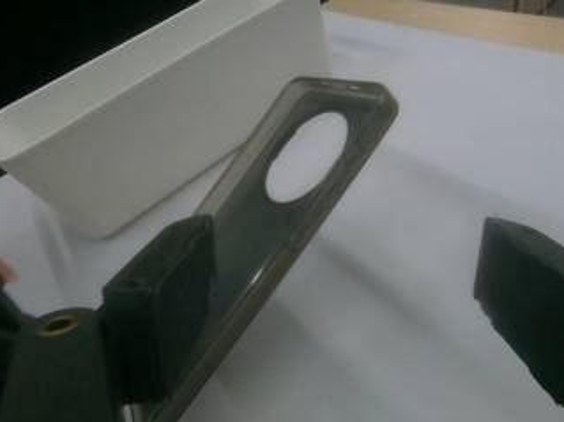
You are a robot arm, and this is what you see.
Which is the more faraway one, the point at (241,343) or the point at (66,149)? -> The point at (66,149)
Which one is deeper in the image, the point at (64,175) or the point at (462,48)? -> The point at (462,48)
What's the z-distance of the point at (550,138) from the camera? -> ~0.245 m
